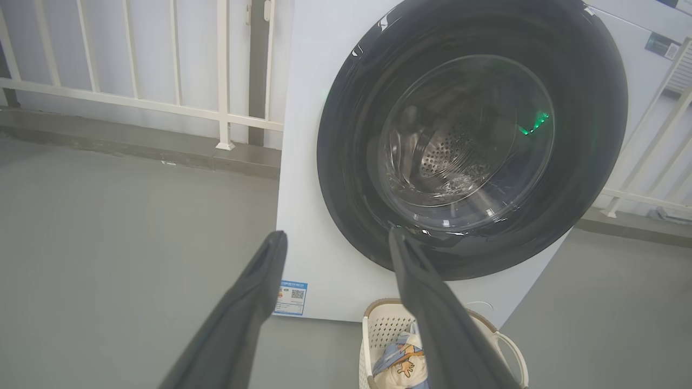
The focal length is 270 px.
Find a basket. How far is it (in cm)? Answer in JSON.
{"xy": [378, 324], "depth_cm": 57.7}
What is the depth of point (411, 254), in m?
0.089
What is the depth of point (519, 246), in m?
0.496
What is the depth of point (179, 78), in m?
1.143
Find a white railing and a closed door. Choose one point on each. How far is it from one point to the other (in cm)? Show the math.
White railing: pixel (221, 71), depth ≈ 111.6 cm
Closed door: pixel (351, 134), depth ≈ 39.8 cm
Offset in the image plane ≈ 72.3 cm
Depth offset = 111.6 - 39.8 = 71.8 cm
Total distance = sqrt(offset in the image plane^2 + depth offset^2) = sqrt(72.3^2 + 71.8^2) = 101.9 cm
